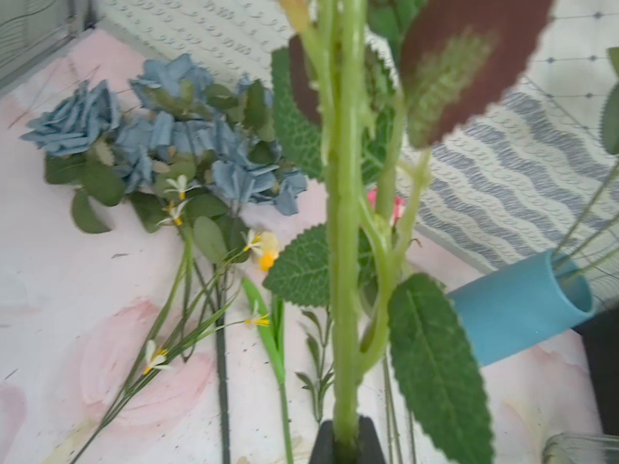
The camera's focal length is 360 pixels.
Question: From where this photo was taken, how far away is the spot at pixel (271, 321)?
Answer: ~40.4 cm

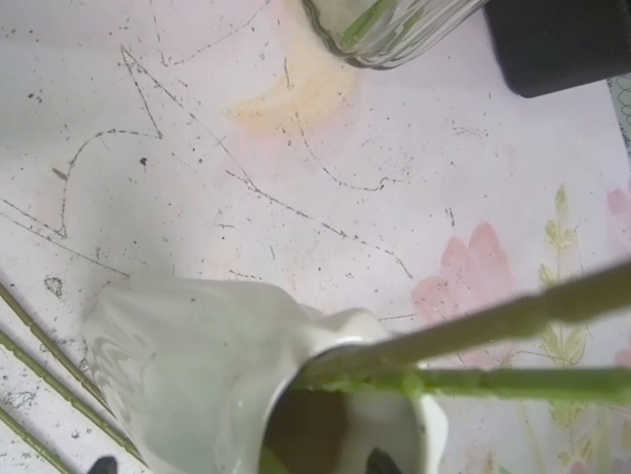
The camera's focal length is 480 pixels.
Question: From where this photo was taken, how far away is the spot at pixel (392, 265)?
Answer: ~34.2 cm

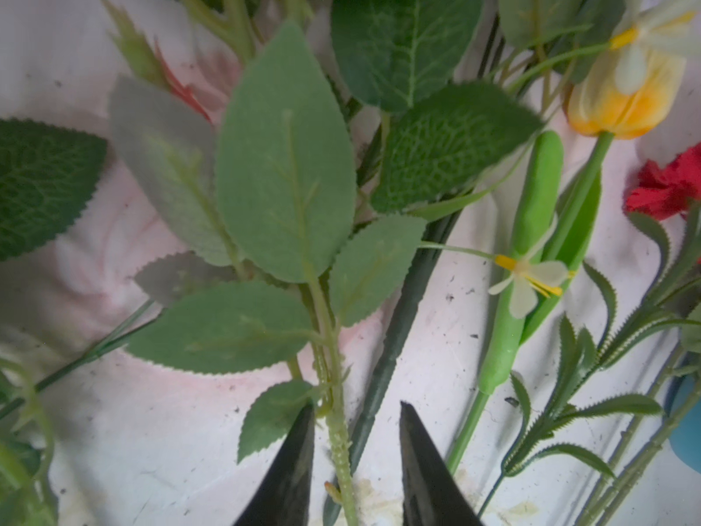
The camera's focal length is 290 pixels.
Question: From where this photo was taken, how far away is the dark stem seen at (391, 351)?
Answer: ~11.8 cm

